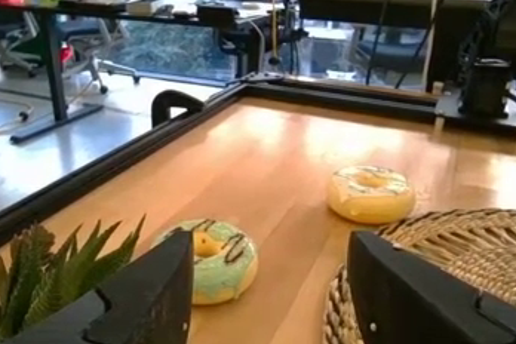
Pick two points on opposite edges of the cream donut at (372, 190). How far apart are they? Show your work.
Real size ≈ 8.0 cm
Edge pixels: (328, 192), (416, 198)
Apparent size = √((416 - 328)² + (198 - 192)²) = 88 px
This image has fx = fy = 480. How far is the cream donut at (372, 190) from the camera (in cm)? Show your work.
Depth = focal length · real size / apparent size = 480 · 8.0 / 88 = 43.6 cm
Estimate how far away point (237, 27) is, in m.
2.136
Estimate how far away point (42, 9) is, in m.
2.542
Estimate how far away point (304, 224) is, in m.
0.445
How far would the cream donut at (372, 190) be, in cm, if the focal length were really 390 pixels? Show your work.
Depth = focal length · real size / apparent size = 390 · 8.0 / 88 = 35.5 cm
